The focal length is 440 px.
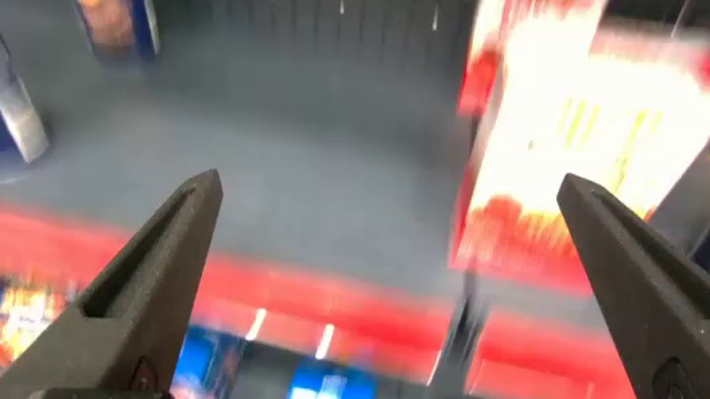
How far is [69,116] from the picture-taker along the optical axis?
342 mm

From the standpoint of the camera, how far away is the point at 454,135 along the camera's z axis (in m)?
0.36

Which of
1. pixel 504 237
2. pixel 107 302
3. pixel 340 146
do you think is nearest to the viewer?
pixel 107 302

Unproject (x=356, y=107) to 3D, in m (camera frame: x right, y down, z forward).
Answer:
(0.001, -0.079, 0.377)

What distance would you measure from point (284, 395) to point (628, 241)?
1.823ft

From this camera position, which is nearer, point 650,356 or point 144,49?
point 650,356

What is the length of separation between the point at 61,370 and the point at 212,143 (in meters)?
0.28

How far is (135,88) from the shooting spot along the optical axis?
0.37 metres

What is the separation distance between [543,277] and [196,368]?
0.37 metres

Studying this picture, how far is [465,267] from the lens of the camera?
27.4cm

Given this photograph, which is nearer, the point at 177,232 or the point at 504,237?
the point at 177,232

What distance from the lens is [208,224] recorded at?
113 millimetres

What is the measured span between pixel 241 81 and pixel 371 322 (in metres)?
0.25

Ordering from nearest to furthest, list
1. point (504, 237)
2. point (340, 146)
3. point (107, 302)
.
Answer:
point (107, 302), point (504, 237), point (340, 146)

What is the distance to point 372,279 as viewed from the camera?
0.861ft

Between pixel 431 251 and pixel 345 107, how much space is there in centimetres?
15.8

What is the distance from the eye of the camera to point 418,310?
256 mm

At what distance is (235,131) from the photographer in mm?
345

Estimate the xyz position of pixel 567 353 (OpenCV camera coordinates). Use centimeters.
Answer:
(12.0, 8.7, 24.5)

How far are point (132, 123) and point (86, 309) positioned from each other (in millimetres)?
303

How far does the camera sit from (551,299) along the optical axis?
0.26m

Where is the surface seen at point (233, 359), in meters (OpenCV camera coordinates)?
(-0.156, 0.206, 0.567)

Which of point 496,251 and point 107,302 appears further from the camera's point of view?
point 496,251
